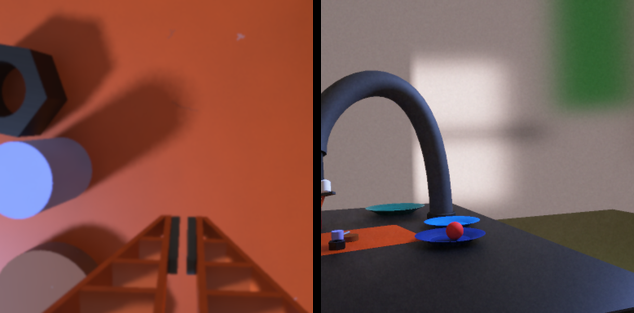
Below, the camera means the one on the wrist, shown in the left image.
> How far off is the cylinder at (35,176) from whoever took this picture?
5.7 in
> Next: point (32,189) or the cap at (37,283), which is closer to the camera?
Point (32,189)
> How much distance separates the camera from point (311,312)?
6.2 in
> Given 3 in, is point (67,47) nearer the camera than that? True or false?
False
